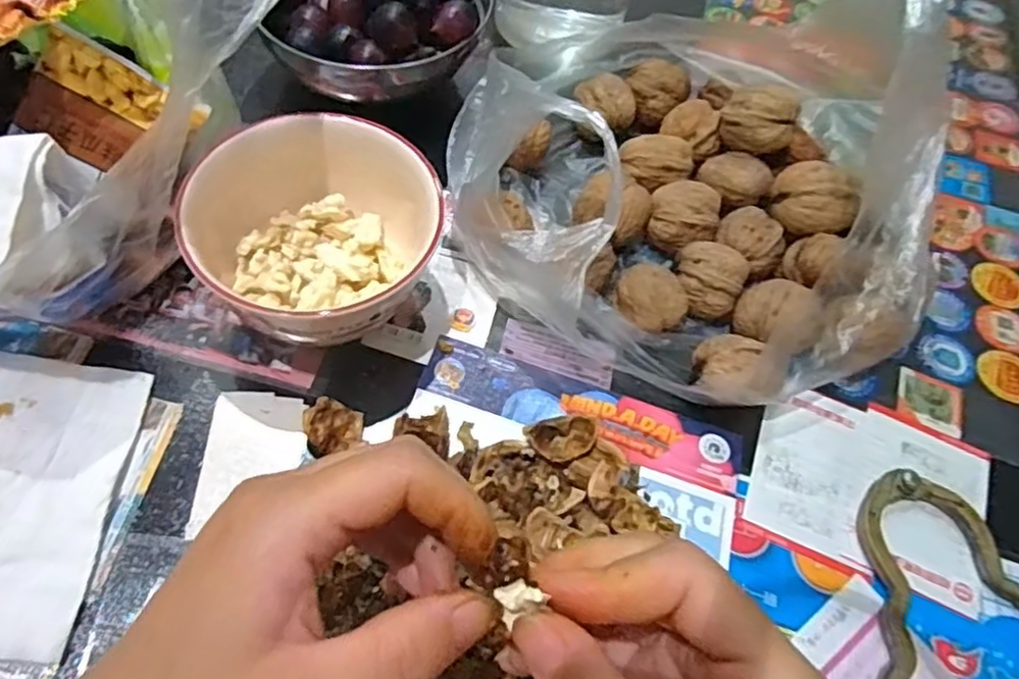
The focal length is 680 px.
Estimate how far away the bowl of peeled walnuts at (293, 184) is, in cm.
33.1
